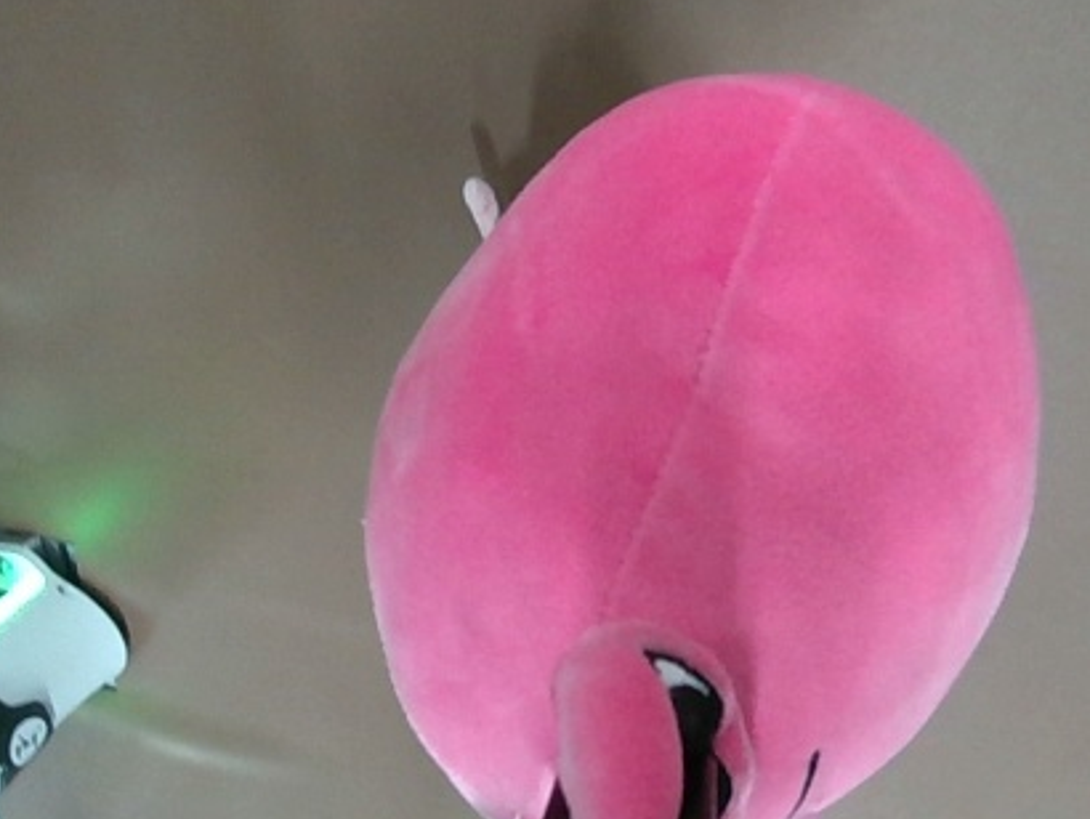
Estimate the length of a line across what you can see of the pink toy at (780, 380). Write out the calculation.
Real size ≈ 14.7 cm
Edges: (465, 794), (952, 155)
Apparent size = sqrt((952 - 465)^2 + (794 - 155)^2) = 803 px
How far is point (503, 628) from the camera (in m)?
0.157
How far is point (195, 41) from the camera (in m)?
0.543
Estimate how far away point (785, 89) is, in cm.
20.0
